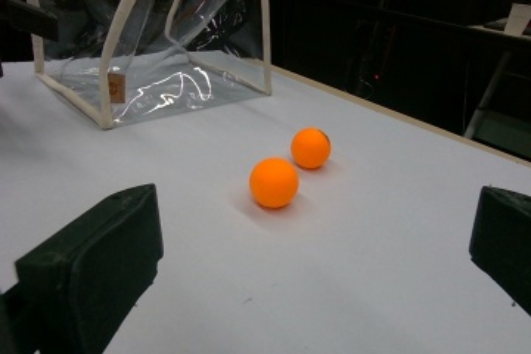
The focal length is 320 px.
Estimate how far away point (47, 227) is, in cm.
21.5
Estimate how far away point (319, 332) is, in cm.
17.9
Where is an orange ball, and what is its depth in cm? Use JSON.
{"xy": [275, 180], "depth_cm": 24.6}
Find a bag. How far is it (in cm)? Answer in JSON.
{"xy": [149, 59], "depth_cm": 37.7}
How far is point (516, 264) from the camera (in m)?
0.075
